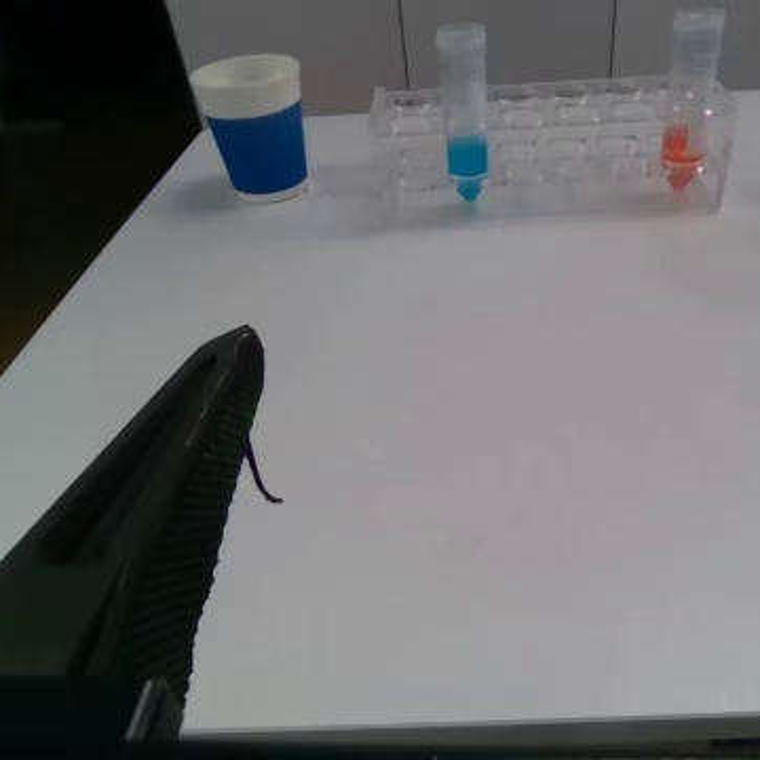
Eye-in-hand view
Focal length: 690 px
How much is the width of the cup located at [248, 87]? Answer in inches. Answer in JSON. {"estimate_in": 2.5}
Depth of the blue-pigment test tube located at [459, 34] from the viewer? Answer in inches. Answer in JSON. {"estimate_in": 16.5}
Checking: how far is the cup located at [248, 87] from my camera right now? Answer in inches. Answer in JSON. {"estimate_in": 18.1}
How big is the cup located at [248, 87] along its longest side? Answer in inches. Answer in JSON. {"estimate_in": 4.2}
